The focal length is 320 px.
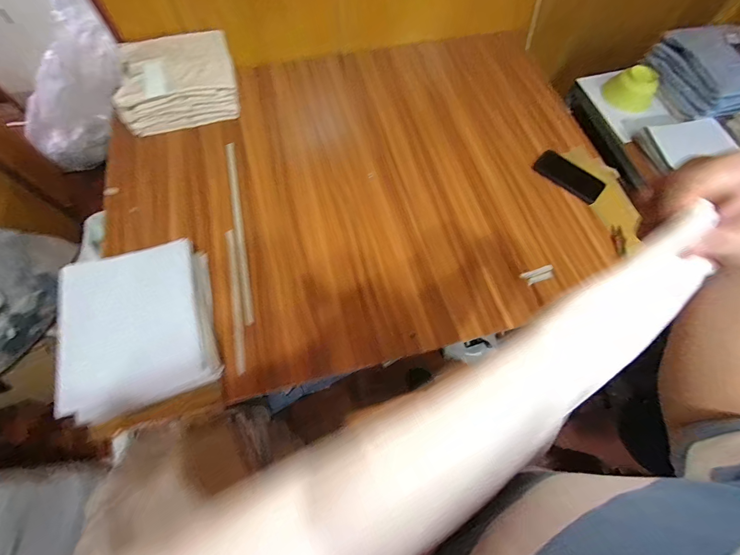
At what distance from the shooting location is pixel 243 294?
65.9 centimetres

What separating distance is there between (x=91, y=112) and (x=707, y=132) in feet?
7.89

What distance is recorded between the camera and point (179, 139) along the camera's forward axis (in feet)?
2.68

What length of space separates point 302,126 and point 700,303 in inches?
33.48

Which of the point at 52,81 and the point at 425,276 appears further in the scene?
the point at 52,81

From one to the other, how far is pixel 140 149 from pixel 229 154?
0.23 metres

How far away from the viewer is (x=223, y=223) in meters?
0.72

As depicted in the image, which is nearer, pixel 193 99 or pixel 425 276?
pixel 425 276

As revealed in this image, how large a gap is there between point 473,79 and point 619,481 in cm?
101.8

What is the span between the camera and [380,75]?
0.92 meters

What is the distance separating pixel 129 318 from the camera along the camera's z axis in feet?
1.84

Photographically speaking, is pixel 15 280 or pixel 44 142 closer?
pixel 15 280

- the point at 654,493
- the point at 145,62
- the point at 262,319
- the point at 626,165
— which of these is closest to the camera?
the point at 654,493

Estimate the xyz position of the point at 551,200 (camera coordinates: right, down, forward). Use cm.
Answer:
(44.2, -18.7, 78.0)

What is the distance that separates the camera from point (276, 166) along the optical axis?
2.589ft

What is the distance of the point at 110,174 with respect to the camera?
30.22 inches

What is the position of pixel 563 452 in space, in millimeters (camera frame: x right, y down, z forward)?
(603, 543, 995)

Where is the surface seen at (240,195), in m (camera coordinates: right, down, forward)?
(-0.304, -0.194, 0.754)

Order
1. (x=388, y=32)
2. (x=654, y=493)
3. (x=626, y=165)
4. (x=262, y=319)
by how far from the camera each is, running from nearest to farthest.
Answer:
(x=654, y=493), (x=262, y=319), (x=626, y=165), (x=388, y=32)

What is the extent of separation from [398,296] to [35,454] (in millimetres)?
1591

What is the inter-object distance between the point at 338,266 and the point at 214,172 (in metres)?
0.40

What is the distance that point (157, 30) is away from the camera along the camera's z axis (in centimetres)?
79.5

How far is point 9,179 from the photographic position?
4.330 feet
